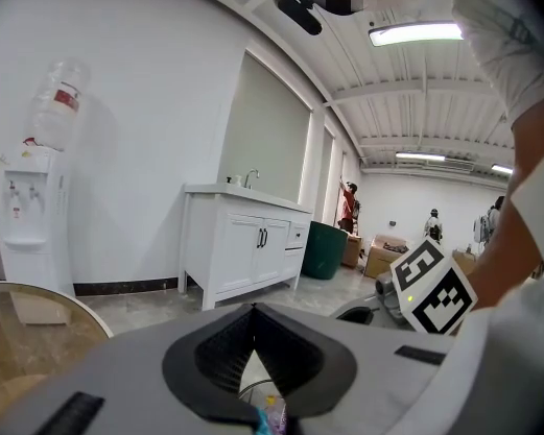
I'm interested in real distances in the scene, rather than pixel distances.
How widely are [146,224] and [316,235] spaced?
5.194 feet

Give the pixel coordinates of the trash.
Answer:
[268, 421]

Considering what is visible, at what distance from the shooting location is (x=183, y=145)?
3.148 ft

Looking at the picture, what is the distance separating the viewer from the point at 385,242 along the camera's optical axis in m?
2.398

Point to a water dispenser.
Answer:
(37, 217)

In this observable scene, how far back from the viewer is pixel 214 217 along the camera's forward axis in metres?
0.743

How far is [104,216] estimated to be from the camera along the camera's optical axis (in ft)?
2.104

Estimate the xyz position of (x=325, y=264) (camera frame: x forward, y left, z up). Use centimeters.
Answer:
(177.7, -62.8, -54.3)

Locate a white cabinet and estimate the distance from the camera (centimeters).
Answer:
[241, 244], 86.7 centimeters

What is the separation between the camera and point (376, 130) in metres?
3.068

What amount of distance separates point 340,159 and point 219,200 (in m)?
3.531

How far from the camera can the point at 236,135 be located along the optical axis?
1390 millimetres

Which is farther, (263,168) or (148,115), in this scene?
(263,168)

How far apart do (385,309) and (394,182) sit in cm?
548.4

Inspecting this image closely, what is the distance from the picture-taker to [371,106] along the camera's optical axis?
2389mm

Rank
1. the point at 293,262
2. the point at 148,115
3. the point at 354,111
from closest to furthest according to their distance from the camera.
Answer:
the point at 148,115 → the point at 293,262 → the point at 354,111

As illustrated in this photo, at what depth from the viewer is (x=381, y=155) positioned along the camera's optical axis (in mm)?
4017

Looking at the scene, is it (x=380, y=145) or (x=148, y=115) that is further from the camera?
(x=380, y=145)

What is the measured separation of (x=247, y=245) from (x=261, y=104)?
5.198ft

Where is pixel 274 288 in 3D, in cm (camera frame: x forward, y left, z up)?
(141.2, -2.9, -67.1)
